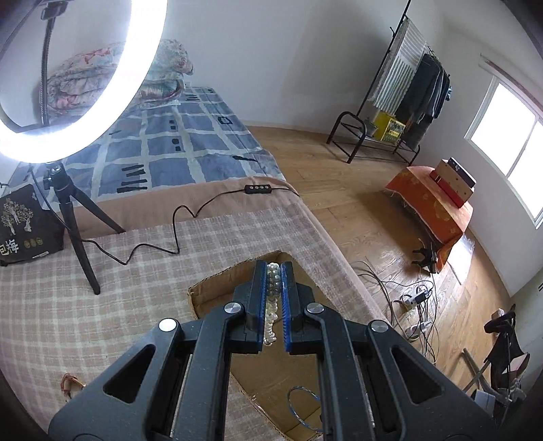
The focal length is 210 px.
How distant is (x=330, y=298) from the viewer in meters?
0.351

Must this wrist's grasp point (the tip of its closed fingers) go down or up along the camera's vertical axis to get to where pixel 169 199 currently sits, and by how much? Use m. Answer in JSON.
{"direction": "up", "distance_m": 0.066}

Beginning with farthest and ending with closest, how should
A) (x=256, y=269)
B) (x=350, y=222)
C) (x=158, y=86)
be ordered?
(x=350, y=222) > (x=158, y=86) > (x=256, y=269)

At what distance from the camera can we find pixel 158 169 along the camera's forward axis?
48.6cm

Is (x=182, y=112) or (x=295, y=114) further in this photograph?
(x=295, y=114)

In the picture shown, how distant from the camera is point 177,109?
0.792m

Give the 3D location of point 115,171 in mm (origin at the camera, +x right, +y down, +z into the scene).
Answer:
(-414, -111, 434)

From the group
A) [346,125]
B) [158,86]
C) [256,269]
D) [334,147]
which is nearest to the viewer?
[256,269]

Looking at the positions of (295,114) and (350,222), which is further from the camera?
(295,114)

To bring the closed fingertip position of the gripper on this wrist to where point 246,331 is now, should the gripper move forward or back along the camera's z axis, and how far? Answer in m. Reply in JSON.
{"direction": "back", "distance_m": 0.059}

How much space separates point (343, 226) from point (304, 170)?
1.593ft

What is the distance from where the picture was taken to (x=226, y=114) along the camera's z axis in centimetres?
88.1

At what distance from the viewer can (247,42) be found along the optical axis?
105.3 cm

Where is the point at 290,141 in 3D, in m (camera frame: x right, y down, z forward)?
(0.148, -0.576, 1.598)

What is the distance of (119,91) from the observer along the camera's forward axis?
124 mm

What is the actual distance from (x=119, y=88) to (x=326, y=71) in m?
1.839

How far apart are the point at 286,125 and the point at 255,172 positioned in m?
1.367

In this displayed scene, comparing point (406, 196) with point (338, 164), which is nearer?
point (406, 196)

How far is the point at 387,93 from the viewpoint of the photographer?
1.373m

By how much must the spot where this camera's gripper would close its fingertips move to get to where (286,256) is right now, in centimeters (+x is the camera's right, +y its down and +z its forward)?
(2.3, 3.3, 19.2)

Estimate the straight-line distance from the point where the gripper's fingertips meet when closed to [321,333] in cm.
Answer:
6.7

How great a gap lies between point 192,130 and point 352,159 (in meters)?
1.368

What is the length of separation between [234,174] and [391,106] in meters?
1.786

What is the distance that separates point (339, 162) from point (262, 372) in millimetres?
1634

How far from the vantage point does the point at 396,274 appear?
35.94 inches

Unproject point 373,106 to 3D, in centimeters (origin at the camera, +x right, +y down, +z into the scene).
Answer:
(99.9, -105.2, 168.3)

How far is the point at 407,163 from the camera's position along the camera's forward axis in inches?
97.31
